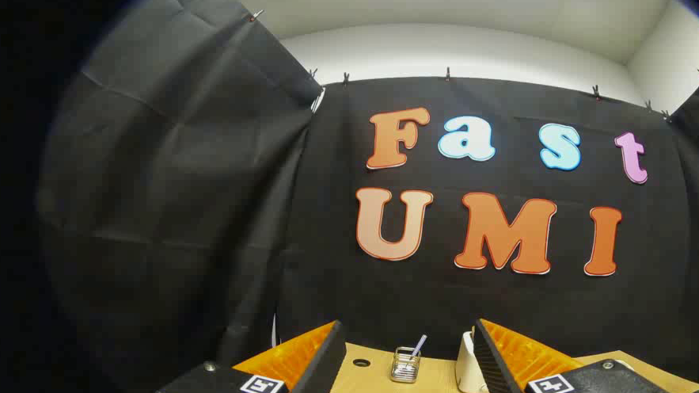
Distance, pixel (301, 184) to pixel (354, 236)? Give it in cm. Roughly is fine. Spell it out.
thirty-five centimetres

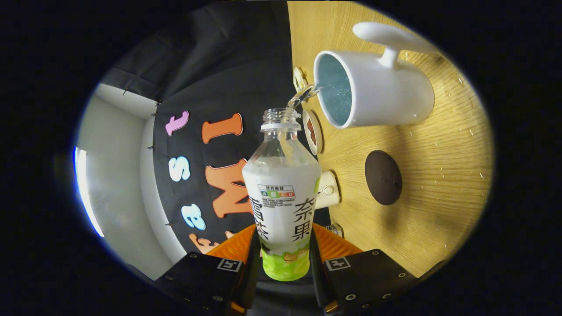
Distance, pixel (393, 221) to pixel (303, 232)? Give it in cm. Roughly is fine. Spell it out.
sixteen centimetres

